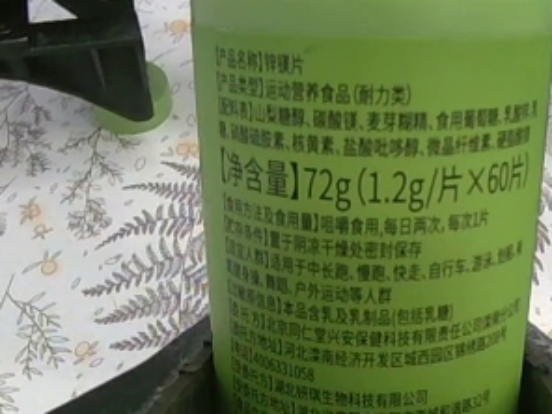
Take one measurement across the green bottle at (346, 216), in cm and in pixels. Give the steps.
Physical size ≈ 4.5 cm
Opposite edges: (206, 216), (536, 216)
Size in pixels = 536 - 206 = 330 px
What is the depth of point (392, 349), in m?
0.09
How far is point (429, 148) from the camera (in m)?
0.08
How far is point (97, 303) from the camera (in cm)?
38.2
